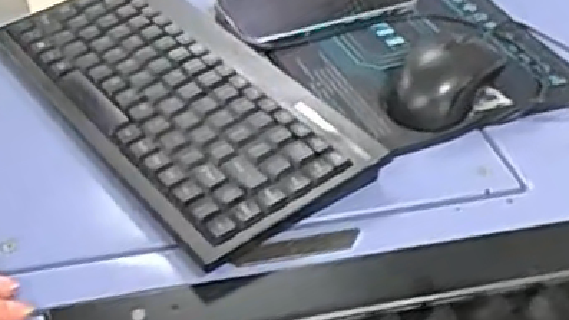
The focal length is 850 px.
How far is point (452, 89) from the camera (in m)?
0.595
